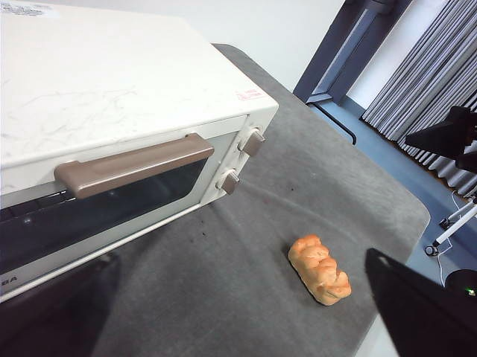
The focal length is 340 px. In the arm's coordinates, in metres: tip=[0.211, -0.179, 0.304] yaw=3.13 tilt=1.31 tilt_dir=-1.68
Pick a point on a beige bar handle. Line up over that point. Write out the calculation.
Beige bar handle: pixel (133, 165)
Going straight down, the gripper lands: below the image
Offset right in the image ≈ -0.063 m
Offset up in the image ≈ 0.131 m
Image right, in the arm's axes = (cos(yaw), sin(yaw)) = (cos(3.13), sin(3.13)) = (-1.000, 0.012)
Image up, in the arm's axes = (-sin(yaw), cos(yaw)) = (-0.012, -1.000)
Move = offset right · image right + offset up · image up = -0.063 · (-1.000, 0.012) + 0.131 · (-0.012, -1.000) = (0.061, -0.132) m
Goal = tip + move = (0.211, -0.179) + (0.061, -0.132) = (0.272, -0.311) m
Distance to move = √(0.061² + (-0.132)²) = 0.145 m
Already lined up (within 0.02 m)? 0.145 ≥ 0.02, so no
